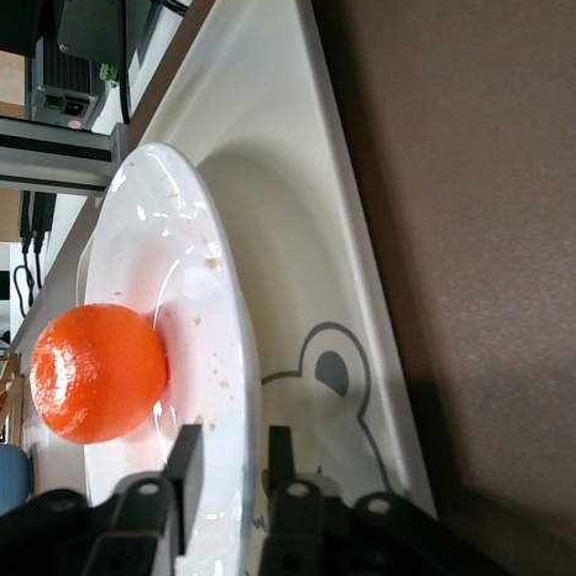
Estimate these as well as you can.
A grasp on the orange requires a jaw opening of about 7.1 cm.
The vector from the orange near (98, 375) to the plate near (158, 261) has a length of 6.7 cm.
